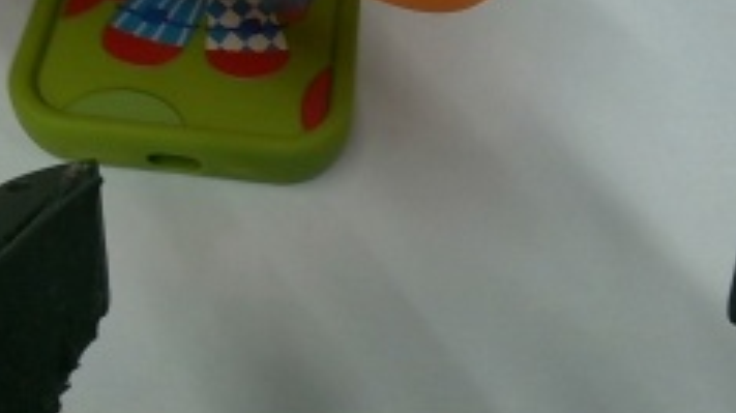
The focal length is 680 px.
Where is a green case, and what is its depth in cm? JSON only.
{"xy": [184, 97], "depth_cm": 14.8}
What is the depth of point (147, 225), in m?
0.145
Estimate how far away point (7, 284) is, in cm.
6.3
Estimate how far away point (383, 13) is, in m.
0.180
